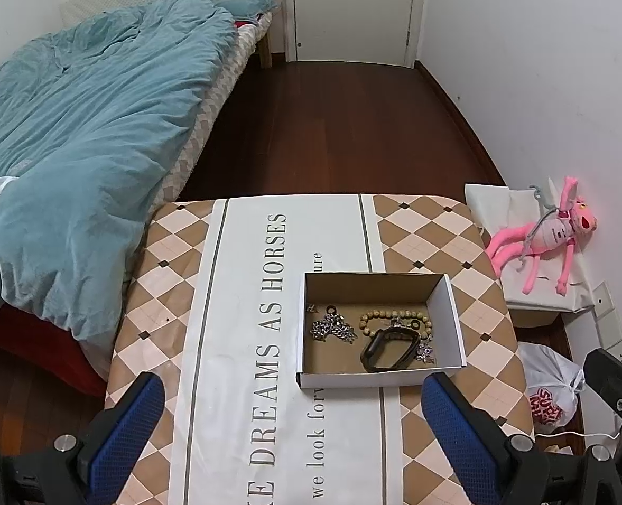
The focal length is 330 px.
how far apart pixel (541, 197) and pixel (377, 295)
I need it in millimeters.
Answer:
850 mm
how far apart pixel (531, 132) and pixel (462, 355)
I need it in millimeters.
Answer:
1059 mm
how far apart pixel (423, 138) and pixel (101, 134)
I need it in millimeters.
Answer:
1420 mm
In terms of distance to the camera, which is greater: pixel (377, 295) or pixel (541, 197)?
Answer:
pixel (541, 197)
